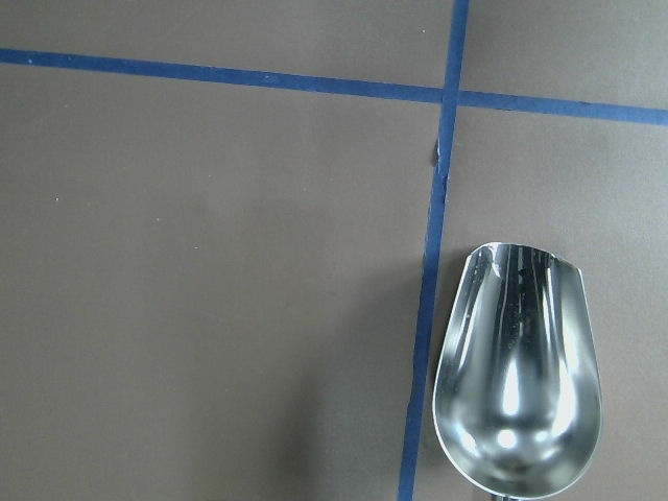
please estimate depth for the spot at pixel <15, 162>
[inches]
13.0 inches.
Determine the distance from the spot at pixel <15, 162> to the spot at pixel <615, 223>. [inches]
16.0 inches.
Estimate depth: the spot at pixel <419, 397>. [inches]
12.6 inches.
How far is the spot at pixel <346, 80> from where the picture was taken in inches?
12.7 inches.
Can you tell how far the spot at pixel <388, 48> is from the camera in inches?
12.6 inches.
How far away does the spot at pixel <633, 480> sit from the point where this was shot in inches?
12.4 inches.
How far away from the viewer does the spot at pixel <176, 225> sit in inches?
12.9 inches.
